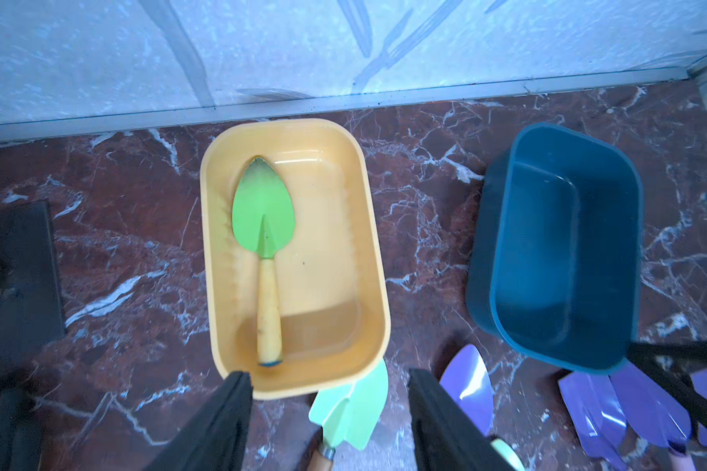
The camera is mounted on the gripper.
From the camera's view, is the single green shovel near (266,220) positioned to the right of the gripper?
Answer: No.
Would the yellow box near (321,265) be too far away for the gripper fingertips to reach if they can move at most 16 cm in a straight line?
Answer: Yes.
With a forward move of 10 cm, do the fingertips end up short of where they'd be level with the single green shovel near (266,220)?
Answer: Yes.
